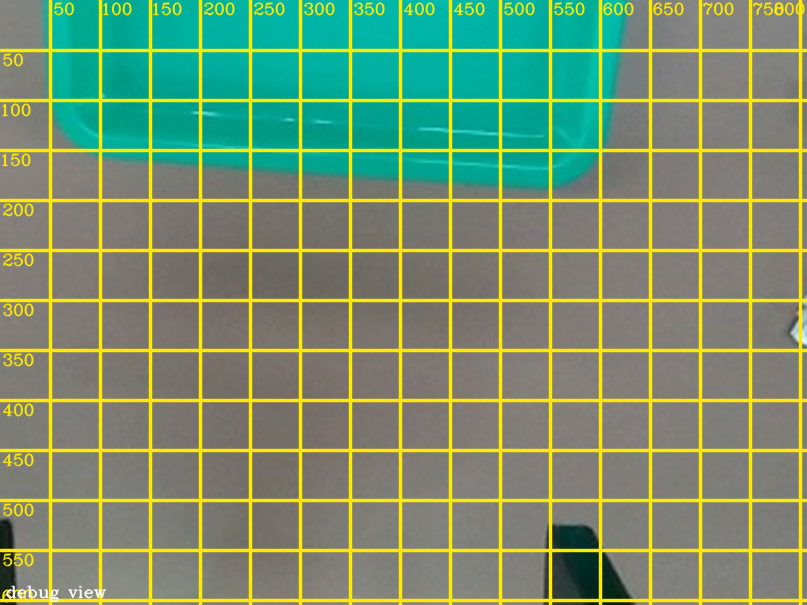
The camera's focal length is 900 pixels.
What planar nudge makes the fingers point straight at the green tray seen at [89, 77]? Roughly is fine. Shift 14 centimeters left and 10 centimeters up.
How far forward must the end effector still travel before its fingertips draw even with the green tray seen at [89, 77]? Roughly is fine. 40 centimeters along the approach axis.
